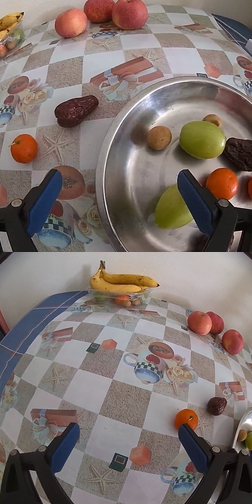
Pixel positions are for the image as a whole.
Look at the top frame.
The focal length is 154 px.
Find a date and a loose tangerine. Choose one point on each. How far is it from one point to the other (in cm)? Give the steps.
Date: pixel (76, 111), depth ≈ 16.9 cm
Loose tangerine: pixel (24, 148), depth ≈ 15.3 cm
Gap in the image plane ≈ 7.5 cm
Depth gap = 16.9 - 15.3 = 1.6 cm
Distance = √(gap in the image plane² + depth gap²) = √(7.5² + 1.6²) = 7.7 cm
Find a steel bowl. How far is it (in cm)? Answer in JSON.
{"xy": [119, 137], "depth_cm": 14.8}
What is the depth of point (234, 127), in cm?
16.5
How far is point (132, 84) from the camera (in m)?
0.205
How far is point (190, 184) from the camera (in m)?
0.088
